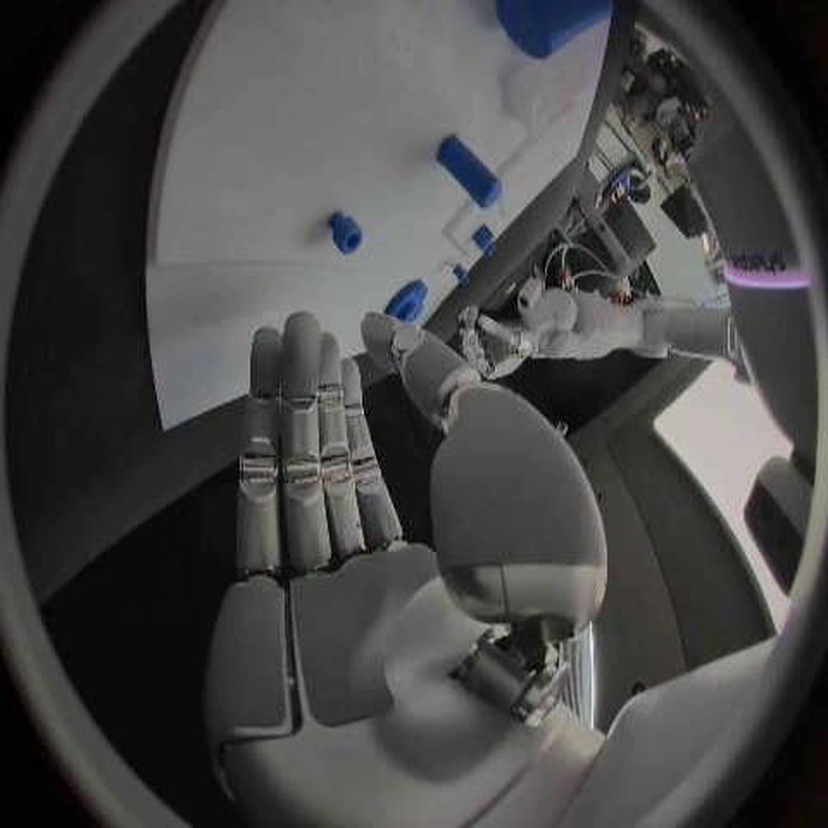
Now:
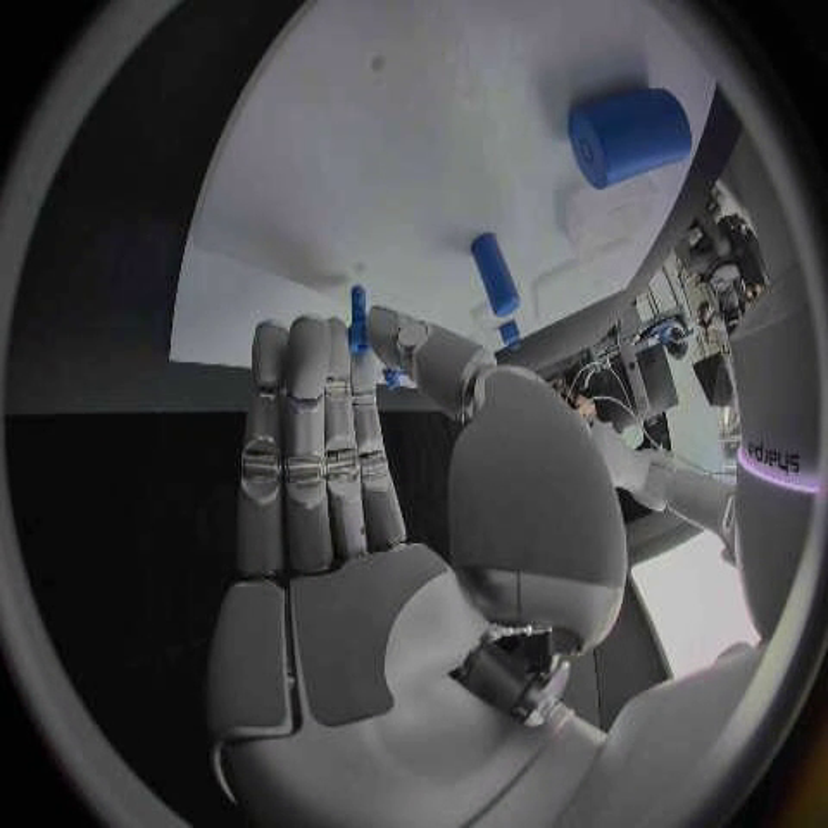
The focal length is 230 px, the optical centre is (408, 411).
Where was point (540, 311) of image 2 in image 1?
[505, 206]
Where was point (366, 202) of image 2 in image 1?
[330, 146]
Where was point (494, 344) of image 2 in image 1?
[471, 256]
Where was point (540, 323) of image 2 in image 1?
[508, 218]
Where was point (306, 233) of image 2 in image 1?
[275, 203]
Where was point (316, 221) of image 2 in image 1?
[283, 185]
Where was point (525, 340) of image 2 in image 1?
[498, 241]
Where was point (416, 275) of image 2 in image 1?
[389, 207]
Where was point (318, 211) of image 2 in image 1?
[283, 173]
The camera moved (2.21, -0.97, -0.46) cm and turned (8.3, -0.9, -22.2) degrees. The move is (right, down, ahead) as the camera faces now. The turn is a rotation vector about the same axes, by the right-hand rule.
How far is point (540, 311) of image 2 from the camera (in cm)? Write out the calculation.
Match in image 1: (505, 206)
Lens distortion: too large to triangulate
Depth by eye ≈ 25.8 cm
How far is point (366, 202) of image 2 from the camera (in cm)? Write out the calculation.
Match in image 1: (330, 146)
Lens distortion: too large to triangulate
Depth by eye ≈ 9.1 cm
